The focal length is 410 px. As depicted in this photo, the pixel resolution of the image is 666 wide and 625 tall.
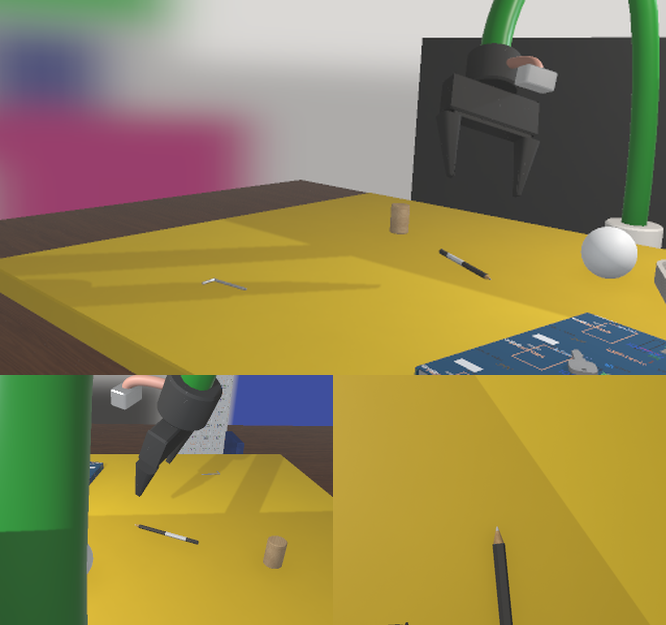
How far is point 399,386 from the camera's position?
0.789ft

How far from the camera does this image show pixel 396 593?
223 mm

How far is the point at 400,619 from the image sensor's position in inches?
8.72

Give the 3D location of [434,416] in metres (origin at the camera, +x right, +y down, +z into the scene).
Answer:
(-0.039, -0.049, 0.242)

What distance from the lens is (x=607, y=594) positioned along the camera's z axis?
246 mm

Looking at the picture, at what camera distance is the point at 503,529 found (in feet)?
0.786

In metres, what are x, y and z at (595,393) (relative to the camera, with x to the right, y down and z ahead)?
(0.063, -0.070, 0.265)

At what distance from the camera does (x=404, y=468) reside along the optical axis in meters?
0.234

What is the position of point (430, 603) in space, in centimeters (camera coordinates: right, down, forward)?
(-3.8, 5.7, 22.6)

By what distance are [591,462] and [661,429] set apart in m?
0.058

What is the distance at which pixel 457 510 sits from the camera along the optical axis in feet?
0.775

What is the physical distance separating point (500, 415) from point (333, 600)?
140 millimetres

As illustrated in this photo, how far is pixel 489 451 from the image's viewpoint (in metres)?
0.245

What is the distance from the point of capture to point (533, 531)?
0.797 ft
